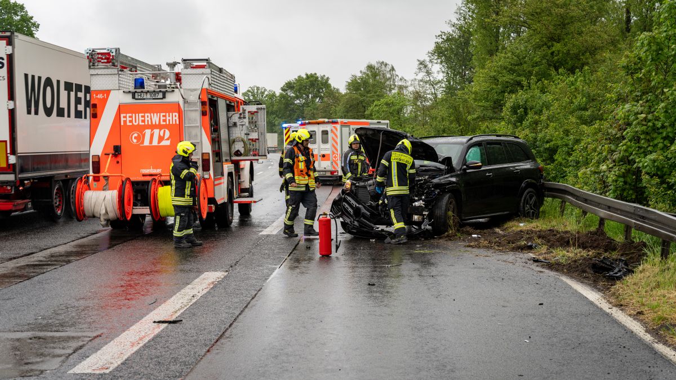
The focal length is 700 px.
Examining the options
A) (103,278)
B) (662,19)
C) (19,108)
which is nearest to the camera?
(103,278)

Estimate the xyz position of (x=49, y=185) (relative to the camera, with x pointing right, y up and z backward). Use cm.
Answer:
(-616, 10, -1492)

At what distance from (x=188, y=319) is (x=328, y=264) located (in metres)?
3.18

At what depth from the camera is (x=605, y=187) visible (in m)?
13.3

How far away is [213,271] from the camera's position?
884cm

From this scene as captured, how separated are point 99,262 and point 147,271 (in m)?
1.12

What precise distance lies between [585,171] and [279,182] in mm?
16972

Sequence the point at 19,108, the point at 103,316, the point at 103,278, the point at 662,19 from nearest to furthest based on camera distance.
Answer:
the point at 103,316, the point at 103,278, the point at 662,19, the point at 19,108

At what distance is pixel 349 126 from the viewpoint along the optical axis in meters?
26.7

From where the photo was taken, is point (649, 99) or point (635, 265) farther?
point (649, 99)

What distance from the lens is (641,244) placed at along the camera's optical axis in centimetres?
935

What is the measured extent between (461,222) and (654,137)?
3.48 metres

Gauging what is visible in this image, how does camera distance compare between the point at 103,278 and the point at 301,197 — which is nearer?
the point at 103,278

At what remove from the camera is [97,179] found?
40.4 ft

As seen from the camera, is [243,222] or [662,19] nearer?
[662,19]

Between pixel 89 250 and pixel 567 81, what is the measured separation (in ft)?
69.8

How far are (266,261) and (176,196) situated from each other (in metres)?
2.18

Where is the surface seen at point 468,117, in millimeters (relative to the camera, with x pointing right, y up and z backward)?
(5651, 3124, -30312)

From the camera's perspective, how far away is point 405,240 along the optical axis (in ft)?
36.6

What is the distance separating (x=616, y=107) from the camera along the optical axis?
13.5 meters

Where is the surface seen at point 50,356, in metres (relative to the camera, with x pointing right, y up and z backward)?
(-2.15, -1.24, -5.22)

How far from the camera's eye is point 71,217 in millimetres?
15953

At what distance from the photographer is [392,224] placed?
38.2ft
